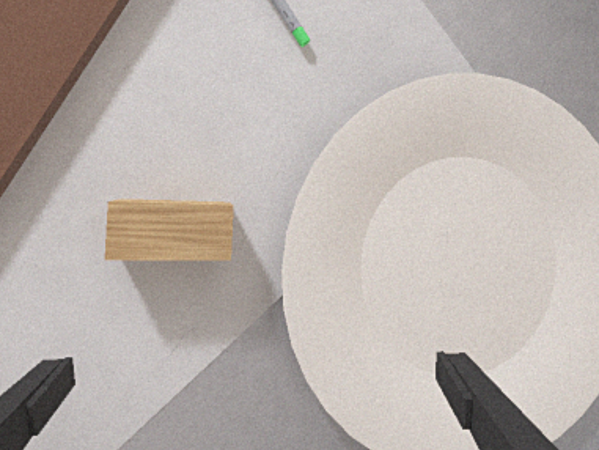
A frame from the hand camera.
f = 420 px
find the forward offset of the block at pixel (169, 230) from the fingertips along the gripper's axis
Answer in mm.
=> Approximately 97 millimeters
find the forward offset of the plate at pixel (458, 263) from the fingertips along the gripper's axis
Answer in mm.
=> Approximately 154 millimeters
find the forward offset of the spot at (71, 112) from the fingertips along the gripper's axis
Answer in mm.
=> Approximately 128 millimeters
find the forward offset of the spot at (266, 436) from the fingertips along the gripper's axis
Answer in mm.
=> Approximately 116 millimeters
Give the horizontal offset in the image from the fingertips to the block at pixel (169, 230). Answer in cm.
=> 5.0 centimeters left
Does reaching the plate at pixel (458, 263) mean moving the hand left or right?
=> Right
